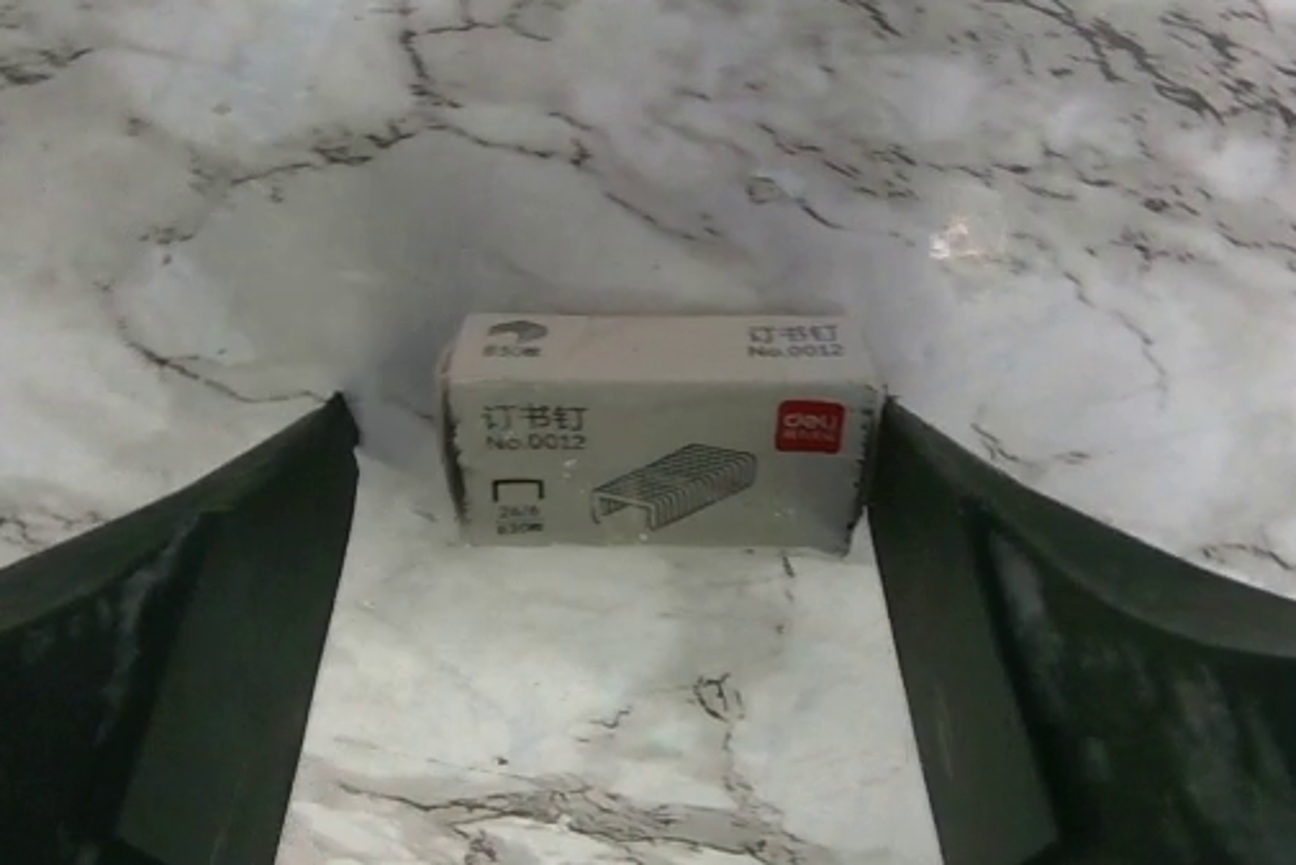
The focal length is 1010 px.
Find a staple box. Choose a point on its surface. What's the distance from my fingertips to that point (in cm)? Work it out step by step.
Where the fingertips would meet: at (607, 429), depth ≈ 14.9 cm
Staple box: at (594, 429), depth ≈ 13.1 cm
Ahead = object depth - fingertip depth = 13.1 - 14.9 = -1.8 cm
Right of the fingertips ≈ -0.1 cm
Down from the fingertips ≈ -0.2 cm
Total distance = √(ahead² + right² + down²) = √((-1.8)² + (-0.1)² + (-0.2)²) = 1.8 cm
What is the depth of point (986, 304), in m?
0.14
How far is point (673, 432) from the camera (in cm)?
13.1
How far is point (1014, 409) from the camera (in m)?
0.15
